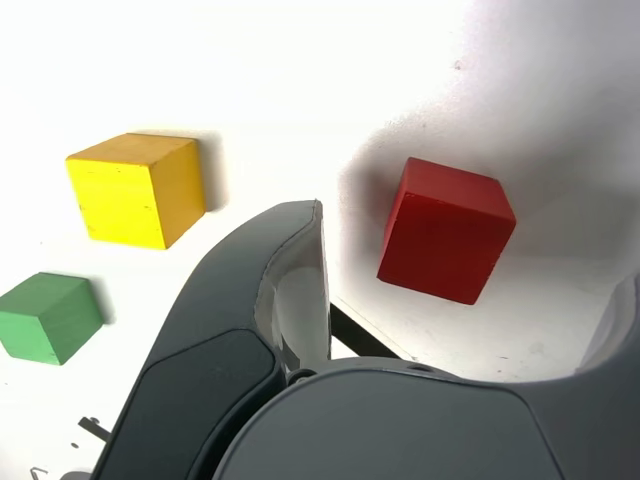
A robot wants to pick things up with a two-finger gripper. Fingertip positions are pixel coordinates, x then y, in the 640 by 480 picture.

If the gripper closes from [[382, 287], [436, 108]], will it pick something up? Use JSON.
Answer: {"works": true}

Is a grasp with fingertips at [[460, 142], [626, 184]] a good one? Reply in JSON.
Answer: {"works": false, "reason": "slips"}

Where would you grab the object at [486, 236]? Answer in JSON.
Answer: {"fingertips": [[335, 224], [539, 243]]}

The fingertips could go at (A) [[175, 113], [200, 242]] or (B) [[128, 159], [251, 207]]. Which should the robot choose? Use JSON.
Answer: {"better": "A", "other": "finger_hits_object"}

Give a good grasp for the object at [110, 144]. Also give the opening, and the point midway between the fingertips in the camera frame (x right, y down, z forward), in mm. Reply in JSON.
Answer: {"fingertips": [[127, 107], [192, 243]], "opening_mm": 72, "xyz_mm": [-76, -29, 191]}

